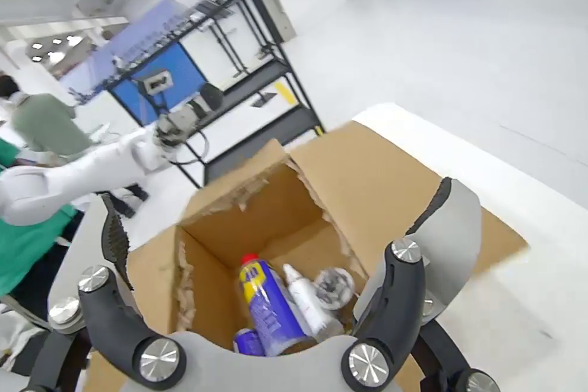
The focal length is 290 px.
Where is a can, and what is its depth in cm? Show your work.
Position in the image: (266, 303)
Endpoints: (249, 312), (289, 294)
Apparent span = sqrt((289 - 249)^2 + (312 - 294)^2) = 44 px
True span ≈ 6.0 cm
Distance = focal length * true span / apparent span = 290 * 6.0 / 44 = 39.5 cm
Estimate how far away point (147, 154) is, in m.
0.613
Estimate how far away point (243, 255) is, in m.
0.551
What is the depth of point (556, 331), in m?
0.264
